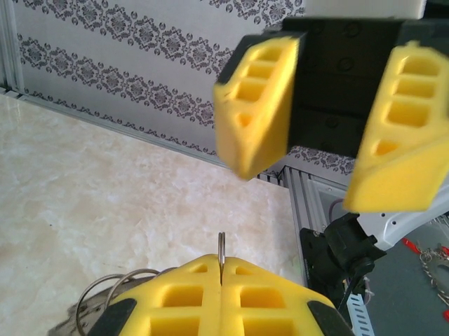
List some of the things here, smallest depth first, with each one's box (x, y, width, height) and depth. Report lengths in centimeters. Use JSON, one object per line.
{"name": "gray metal object", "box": [48, 276, 106, 60], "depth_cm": 36.5}
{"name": "gray metal object", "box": [4, 90, 16, 9], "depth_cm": 64.5}
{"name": "gray metal object", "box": [420, 244, 29, 62], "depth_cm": 67.8}
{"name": "gray metal object", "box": [282, 167, 31, 118], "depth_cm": 73.7}

